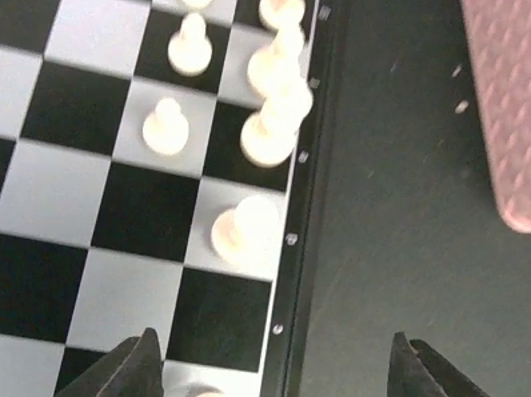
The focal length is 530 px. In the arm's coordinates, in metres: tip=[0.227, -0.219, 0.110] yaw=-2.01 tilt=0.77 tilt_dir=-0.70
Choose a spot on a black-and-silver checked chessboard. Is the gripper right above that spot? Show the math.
Black-and-silver checked chessboard: pixel (22, 236)
Going straight down, the gripper lands at: (218, 354)
Offset right in the image: about -0.066 m
Offset up in the image: about 0.037 m
Image right, in the arm's axes = (cos(yaw), sin(yaw)) = (cos(-2.01), sin(-2.01)) = (-0.425, -0.905)
Image up, in the arm's axes = (-sin(yaw), cos(yaw)) = (0.905, -0.425)
Move = offset right * image right + offset up * image up = -0.066 * (-0.425, -0.905) + 0.037 * (0.905, -0.425) = (0.062, 0.044) m
New position = tip + move = (0.227, -0.219) + (0.062, 0.044) = (0.289, -0.175) m
Distance to move = sqrt(0.062^2 + 0.044^2) = 0.076 m
Lined up (within 0.02 m)? 0.076 >= 0.02, so no
